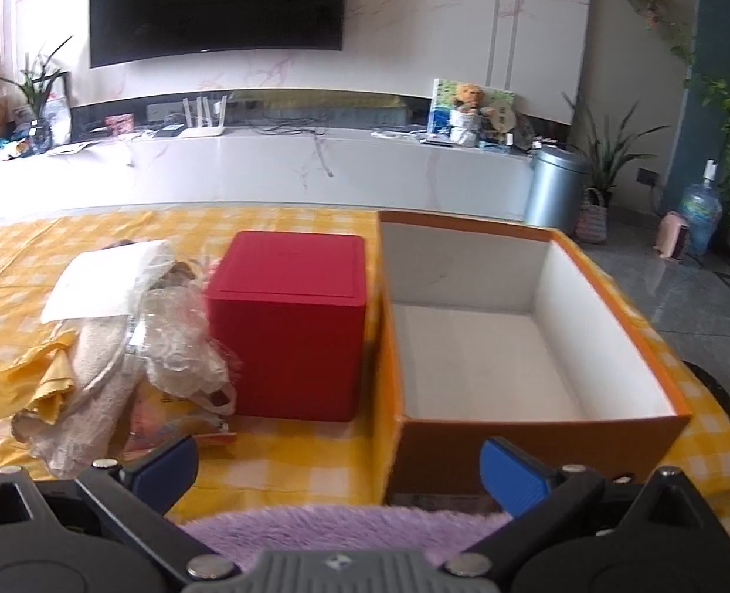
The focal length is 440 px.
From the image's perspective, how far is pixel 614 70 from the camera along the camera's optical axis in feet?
6.04

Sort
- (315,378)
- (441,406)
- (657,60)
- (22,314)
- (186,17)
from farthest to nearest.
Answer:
(657,60), (186,17), (22,314), (441,406), (315,378)

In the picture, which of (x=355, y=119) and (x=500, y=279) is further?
(x=355, y=119)

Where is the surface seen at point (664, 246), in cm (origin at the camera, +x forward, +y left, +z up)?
(194.8, -160.0, 30.1)

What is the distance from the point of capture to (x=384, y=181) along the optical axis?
190.1 cm

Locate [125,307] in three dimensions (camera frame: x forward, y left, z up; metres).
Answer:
(0.309, 0.187, -0.006)

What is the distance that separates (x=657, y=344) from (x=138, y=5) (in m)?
2.24

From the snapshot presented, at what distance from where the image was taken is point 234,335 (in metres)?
0.31

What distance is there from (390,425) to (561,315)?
0.971ft

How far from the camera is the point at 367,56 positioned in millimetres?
1823

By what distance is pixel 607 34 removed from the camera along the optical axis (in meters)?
1.74

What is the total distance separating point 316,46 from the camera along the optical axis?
170.0 cm

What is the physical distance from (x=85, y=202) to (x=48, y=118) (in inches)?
22.26

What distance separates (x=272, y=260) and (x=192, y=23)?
1.86 meters

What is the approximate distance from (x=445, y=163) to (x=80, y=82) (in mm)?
1900

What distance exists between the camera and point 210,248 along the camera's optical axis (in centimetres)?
60.7

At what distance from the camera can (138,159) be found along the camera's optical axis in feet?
5.76

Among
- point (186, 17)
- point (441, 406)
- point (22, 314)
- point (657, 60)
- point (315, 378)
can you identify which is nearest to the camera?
point (315, 378)

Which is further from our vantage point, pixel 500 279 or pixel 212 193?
pixel 212 193

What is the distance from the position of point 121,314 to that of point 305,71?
1.88m

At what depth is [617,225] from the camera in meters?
2.21

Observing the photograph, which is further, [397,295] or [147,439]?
[397,295]

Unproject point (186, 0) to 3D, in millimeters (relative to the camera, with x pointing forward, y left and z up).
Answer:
(1524, 768, 1351)
